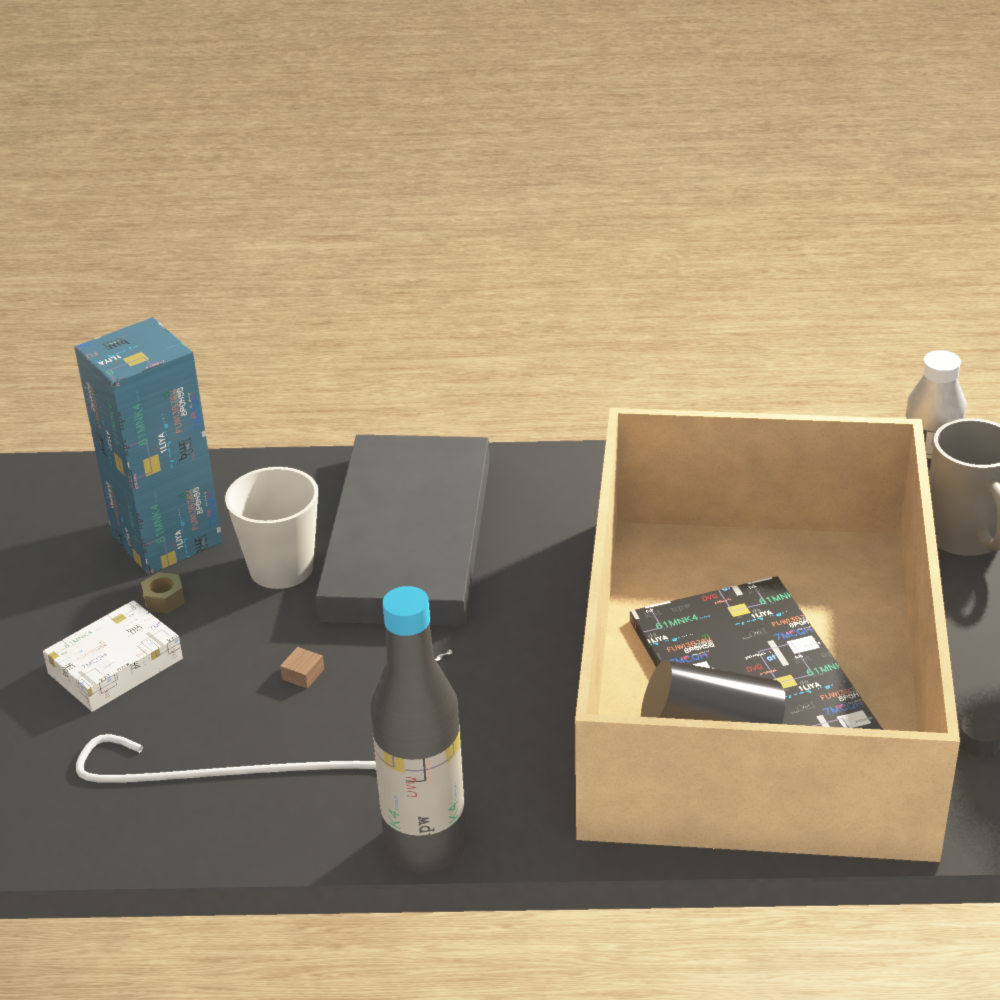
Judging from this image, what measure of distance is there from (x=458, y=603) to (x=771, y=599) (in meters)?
0.259

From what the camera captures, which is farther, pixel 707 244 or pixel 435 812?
pixel 707 244

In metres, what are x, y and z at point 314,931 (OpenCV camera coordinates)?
(-0.215, 0.499, 2.171)

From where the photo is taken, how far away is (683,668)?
135.5 cm

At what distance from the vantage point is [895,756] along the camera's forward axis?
1.281 meters

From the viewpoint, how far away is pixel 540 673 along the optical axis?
59.40 inches

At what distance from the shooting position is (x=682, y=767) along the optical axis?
1309mm

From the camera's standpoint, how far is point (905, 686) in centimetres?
147.9

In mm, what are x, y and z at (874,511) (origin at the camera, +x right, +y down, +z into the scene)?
(323, 10, 1619)

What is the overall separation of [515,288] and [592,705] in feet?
6.548

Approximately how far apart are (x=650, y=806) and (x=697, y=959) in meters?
0.849

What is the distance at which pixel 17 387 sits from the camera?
3.099 metres

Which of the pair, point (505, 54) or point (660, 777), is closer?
point (660, 777)

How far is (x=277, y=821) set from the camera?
1390mm

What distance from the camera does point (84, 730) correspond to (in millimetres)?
1473

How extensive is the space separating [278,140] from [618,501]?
7.647ft

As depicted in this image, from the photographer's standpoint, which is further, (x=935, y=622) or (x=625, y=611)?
(x=625, y=611)
